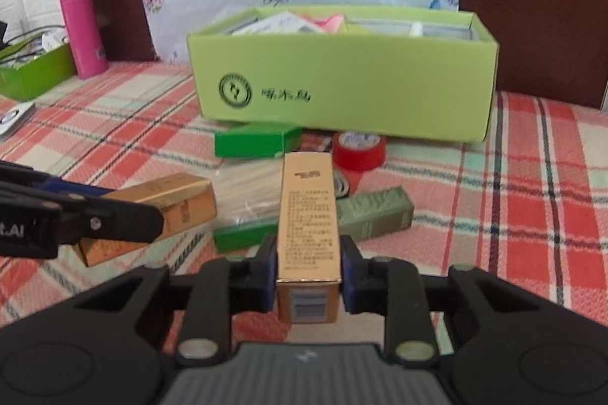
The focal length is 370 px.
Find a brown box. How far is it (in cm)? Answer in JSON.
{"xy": [309, 251], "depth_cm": 12.0}
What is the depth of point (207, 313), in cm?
6.8
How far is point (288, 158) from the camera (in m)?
0.170
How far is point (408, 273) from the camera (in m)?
0.087
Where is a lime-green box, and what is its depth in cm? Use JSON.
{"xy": [375, 80], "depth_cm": 29.6}
